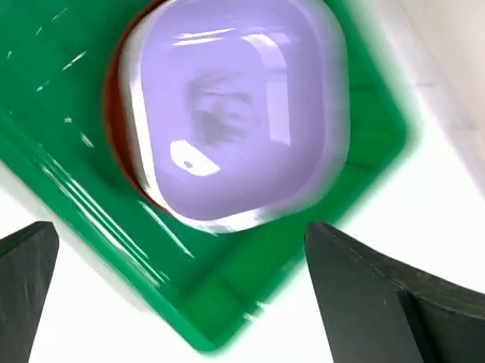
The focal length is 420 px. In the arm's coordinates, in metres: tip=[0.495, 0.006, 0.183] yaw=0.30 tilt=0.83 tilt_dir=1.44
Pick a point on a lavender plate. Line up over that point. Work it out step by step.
Lavender plate: at (231, 71)
Going straight down, the gripper lands at: (88, 174)
Gap right in the picture ≈ 0.107 m
Gap up in the picture ≈ 0.075 m
Picture right, in the arm's axes = (cos(yaw), sin(yaw)) = (cos(0.30), sin(0.30)) = (0.955, 0.296)
Picture up, in the arm's axes = (-sin(yaw), cos(yaw)) = (-0.296, 0.955)
Move = gap right × picture right + gap up × picture up = 0.107 × (0.955, 0.296) + 0.075 × (-0.296, 0.955) = (0.080, 0.103) m
Target = tip + move = (0.495, 0.006) + (0.080, 0.103) = (0.575, 0.109) m
Distance to move = √(0.080² + 0.103²) = 0.130 m
Lined up to begin with (within 0.02 m)? 0.130 ≥ 0.02, so no
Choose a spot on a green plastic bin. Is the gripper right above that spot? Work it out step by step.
Green plastic bin: at (6, 14)
Going straight down, the gripper lands at: (88, 174)
Gap right in the picture ≈ -0.048 m
Gap up in the picture ≈ 0.109 m
Picture right, in the arm's axes = (cos(yaw), sin(yaw)) = (cos(0.30), sin(0.30)) = (0.955, 0.296)
Picture up, in the arm's axes = (-sin(yaw), cos(yaw)) = (-0.296, 0.955)
Move = gap right × picture right + gap up × picture up = -0.048 × (0.955, 0.296) + 0.109 × (-0.296, 0.955) = (-0.078, 0.090) m
Target = tip + move = (0.495, 0.006) + (-0.078, 0.090) = (0.417, 0.096) m
Distance to move = √((-0.078)² + 0.090²) = 0.119 m
Lined up (within 0.02 m)? 0.119 ≥ 0.02, so no
